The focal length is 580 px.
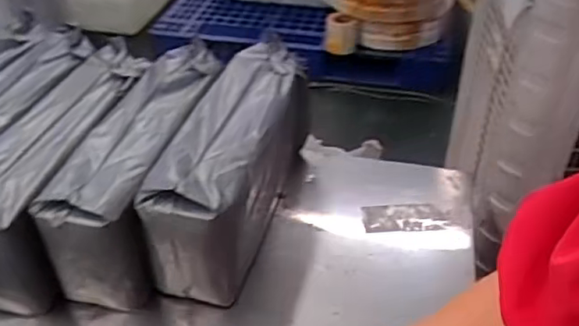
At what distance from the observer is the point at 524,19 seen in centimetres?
70.1

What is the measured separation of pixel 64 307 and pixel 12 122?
21.2 centimetres

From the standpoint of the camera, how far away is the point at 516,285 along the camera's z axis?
1.217 ft

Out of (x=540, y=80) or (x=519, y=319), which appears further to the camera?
(x=540, y=80)

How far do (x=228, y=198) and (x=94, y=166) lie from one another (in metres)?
0.142

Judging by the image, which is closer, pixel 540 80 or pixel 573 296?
pixel 573 296

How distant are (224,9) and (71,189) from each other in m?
2.397

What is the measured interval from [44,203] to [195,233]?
14.2 cm

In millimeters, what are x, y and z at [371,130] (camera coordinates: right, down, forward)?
(319, -126, 2278)

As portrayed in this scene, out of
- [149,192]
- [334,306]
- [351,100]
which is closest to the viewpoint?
[149,192]

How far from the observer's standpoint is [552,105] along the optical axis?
71.3 cm

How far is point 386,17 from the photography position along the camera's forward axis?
2.461m

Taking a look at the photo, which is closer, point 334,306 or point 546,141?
point 334,306

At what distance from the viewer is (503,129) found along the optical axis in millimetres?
778

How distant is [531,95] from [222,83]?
1.247 feet

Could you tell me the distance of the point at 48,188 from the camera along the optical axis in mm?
546

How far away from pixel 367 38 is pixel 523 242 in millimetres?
2206

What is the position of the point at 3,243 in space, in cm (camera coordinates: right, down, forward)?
(-27.7, 7.8, 56.4)

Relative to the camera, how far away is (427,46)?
2.648 m

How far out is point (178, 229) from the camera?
56.7cm

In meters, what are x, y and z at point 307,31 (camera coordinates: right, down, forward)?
(0.088, -0.630, 2.792)

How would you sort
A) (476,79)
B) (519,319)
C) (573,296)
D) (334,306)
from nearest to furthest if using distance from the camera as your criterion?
(573,296) → (519,319) → (334,306) → (476,79)

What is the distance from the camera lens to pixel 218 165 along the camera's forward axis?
584mm
